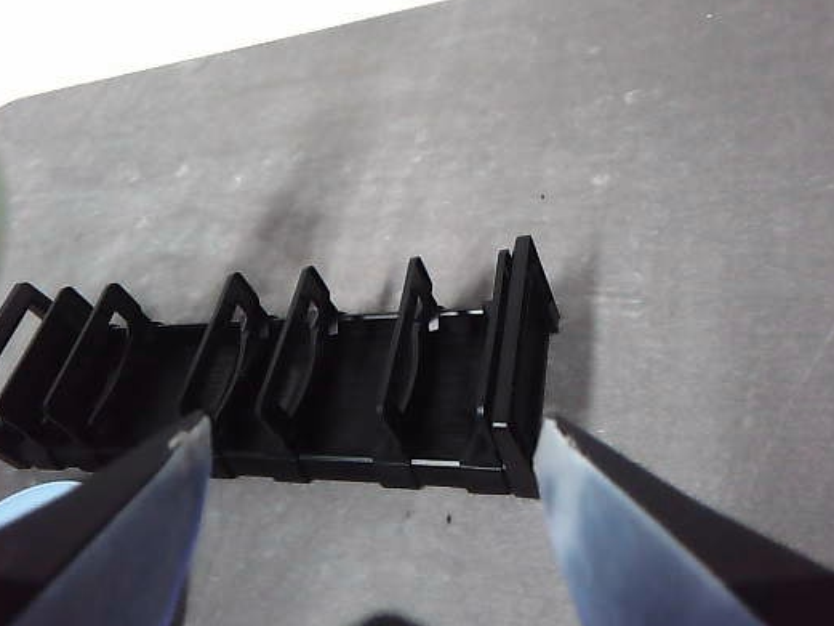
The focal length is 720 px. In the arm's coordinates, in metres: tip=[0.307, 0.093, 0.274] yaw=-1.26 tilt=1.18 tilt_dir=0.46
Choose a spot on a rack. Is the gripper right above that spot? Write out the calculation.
Rack: at (333, 391)
Going straight down, the gripper lands: below the image
Error right in the image: about -0.110 m
Error up in the image: about 0.202 m
Image right, in the arm's axes = (cos(yaw), sin(yaw)) = (cos(-1.26), sin(-1.26)) = (0.306, -0.952)
Image up, in the arm's axes = (-sin(yaw), cos(yaw)) = (0.952, 0.306)
Move = error right * image right + error up * image up = -0.110 * (0.306, -0.952) + 0.202 * (0.952, 0.306) = (0.159, 0.167) m
Goal = tip + move = (0.307, 0.093) + (0.159, 0.167) = (0.466, 0.260) m
Distance to move = sqrt(0.159^2 + 0.167^2) = 0.231 m
Lined up (within 0.02 m)? 0.231 >= 0.02, so no
